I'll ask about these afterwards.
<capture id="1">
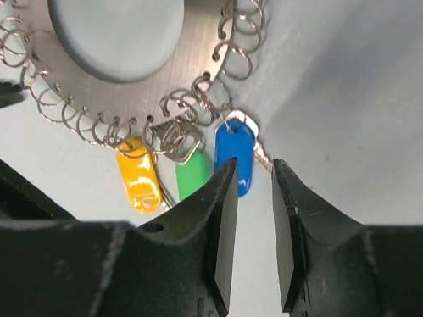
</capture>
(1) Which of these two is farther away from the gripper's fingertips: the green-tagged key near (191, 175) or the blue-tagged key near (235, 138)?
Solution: the green-tagged key
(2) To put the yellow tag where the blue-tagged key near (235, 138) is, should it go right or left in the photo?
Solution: right
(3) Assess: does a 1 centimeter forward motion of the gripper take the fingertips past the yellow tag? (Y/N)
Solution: N
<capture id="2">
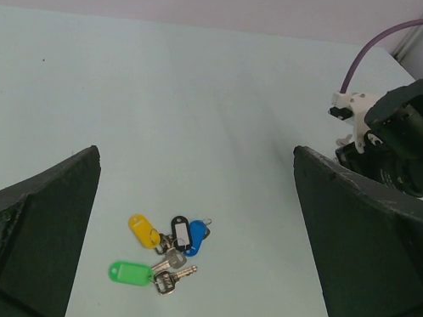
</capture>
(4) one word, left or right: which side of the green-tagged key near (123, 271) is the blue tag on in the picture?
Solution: right
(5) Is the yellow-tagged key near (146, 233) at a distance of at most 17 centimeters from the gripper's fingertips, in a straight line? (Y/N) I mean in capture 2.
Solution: N
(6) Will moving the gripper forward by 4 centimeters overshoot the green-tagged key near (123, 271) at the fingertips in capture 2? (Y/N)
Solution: Y
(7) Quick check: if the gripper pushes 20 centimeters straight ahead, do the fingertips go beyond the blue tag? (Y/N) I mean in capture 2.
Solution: Y
